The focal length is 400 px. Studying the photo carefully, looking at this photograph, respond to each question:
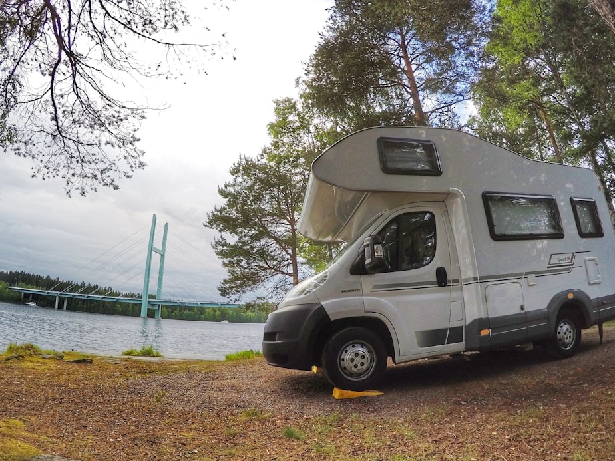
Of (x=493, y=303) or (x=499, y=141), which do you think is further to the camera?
(x=499, y=141)

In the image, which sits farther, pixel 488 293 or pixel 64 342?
pixel 64 342

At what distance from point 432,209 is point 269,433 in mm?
3686

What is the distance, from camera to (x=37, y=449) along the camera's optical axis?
9.46 ft

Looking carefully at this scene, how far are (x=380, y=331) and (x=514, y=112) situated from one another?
1342 centimetres

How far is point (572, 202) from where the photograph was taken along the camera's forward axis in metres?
6.94

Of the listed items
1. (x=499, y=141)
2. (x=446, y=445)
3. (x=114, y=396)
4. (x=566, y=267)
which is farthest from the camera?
(x=499, y=141)

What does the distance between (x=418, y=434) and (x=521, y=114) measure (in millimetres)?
14927

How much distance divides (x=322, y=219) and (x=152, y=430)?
3844 millimetres

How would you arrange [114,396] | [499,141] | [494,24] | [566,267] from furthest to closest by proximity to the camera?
[499,141] > [494,24] > [566,267] > [114,396]

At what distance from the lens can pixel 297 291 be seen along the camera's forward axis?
17.9ft

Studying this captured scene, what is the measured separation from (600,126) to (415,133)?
977cm

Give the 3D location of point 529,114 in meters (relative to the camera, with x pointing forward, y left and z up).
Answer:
(15.44, -8.29, 4.33)

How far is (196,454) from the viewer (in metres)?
3.25

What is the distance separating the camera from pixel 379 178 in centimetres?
550

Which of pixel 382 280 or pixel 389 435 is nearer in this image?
pixel 389 435

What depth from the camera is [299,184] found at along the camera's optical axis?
59.0ft

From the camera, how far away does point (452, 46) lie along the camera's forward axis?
458 inches

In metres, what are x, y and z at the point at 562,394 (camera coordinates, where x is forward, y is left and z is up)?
(4.39, -2.73, -1.77)

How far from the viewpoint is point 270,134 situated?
1873cm

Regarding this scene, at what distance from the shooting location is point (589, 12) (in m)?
12.8

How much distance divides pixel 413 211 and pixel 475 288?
1.32 metres

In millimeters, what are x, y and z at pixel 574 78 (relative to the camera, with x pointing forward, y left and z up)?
(13850, -8897, 5065)
